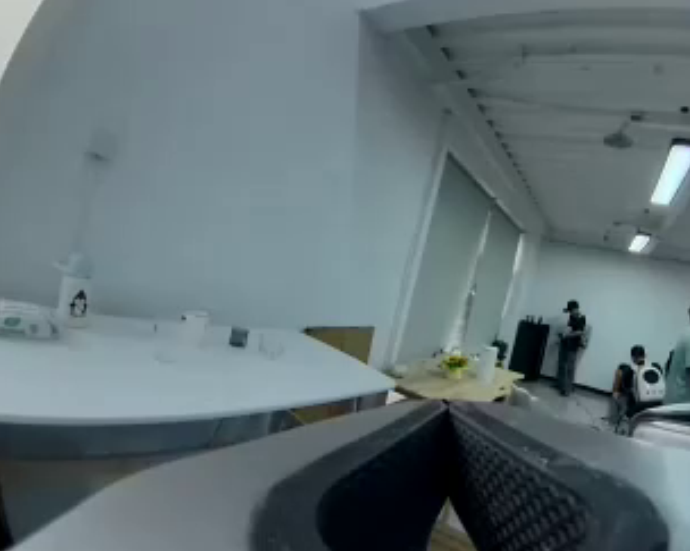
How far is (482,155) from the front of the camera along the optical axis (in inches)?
118.37

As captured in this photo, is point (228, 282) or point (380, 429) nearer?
point (380, 429)

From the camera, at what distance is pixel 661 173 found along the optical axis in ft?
5.602

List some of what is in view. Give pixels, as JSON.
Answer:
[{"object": "small bottle", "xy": [76, 293]}]

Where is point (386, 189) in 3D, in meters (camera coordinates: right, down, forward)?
(0.247, -0.531, 2.058)

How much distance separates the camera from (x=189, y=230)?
4.168ft

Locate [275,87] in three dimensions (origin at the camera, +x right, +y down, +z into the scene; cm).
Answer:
(-32.3, -78.3, 135.4)

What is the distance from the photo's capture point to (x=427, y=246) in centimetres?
283.4

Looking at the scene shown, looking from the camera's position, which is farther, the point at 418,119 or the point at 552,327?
the point at 552,327

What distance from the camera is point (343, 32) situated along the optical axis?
150.6 centimetres

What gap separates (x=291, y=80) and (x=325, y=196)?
22.59 inches

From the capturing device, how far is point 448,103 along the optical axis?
89.05 inches

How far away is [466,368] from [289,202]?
5.295 ft

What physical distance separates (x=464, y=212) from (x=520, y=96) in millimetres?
1424

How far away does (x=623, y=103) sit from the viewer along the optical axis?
1639mm

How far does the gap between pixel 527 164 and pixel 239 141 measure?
10.278 feet

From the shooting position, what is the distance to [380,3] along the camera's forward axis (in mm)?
1451

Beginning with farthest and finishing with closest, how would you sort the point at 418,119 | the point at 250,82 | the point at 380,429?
the point at 418,119 → the point at 250,82 → the point at 380,429
